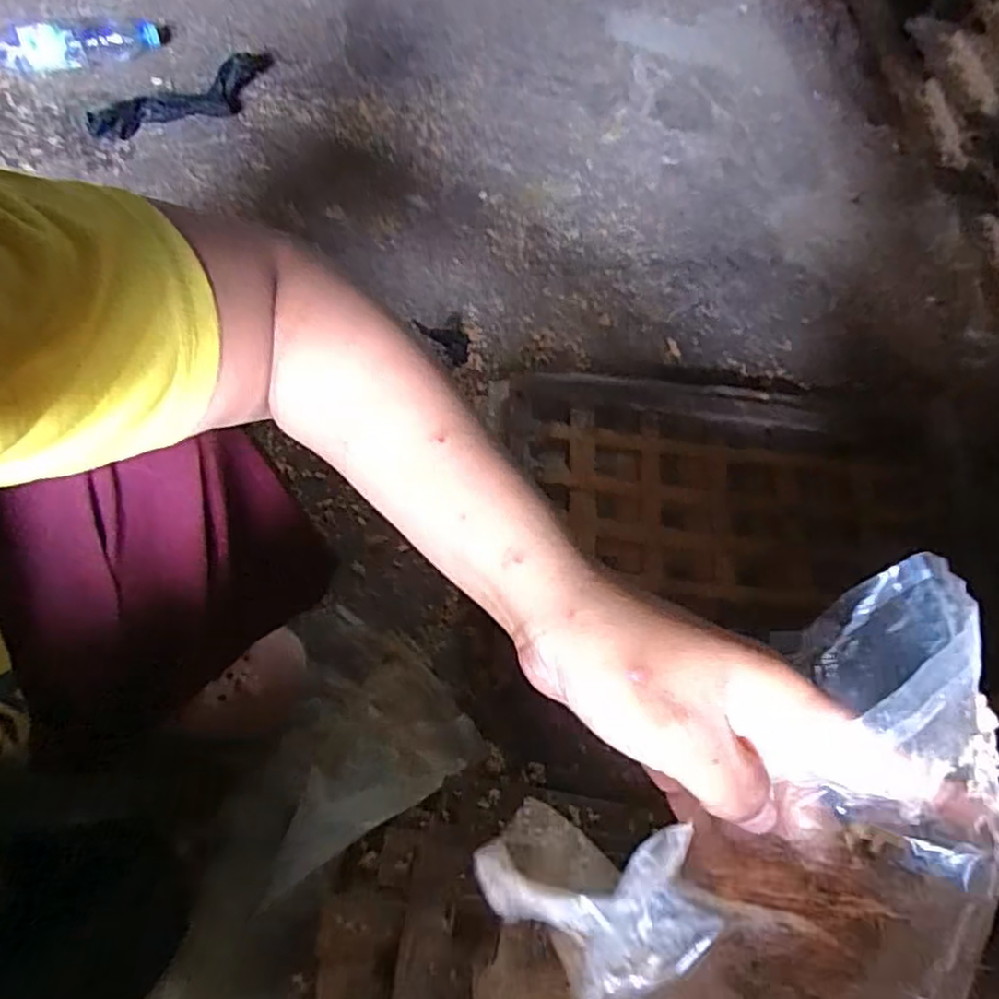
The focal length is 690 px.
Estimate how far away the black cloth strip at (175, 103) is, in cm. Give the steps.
Opposite edges: (90, 135), (275, 61)
Actual span ≈ 32.3 cm
Apparent span = √((275 − 90)² + (135 − 61)²) = 199 px
Distance = focal length × actual span ÷ apparent span = 690 × 32.3 ÷ 199 = 112.0 cm
